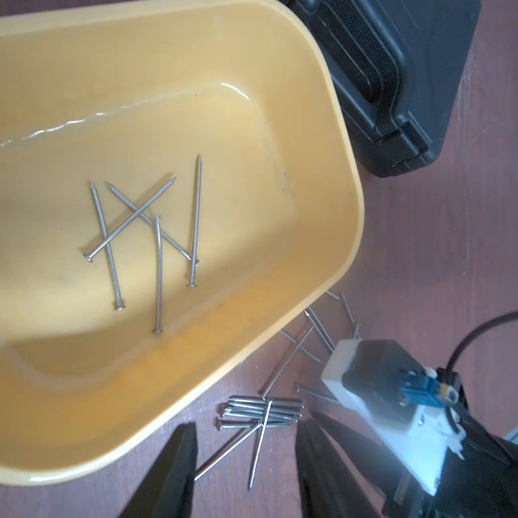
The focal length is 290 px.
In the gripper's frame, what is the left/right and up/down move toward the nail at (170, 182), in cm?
5 cm left, 5 cm up

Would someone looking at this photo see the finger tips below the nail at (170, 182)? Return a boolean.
true

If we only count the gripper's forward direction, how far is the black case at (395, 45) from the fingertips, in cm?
approximately 20 cm

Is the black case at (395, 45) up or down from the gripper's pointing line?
up

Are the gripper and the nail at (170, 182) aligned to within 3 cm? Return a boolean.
false

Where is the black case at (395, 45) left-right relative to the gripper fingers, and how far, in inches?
4 in right

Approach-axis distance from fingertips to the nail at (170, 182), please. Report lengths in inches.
approximately 5 in

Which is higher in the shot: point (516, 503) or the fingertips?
the fingertips

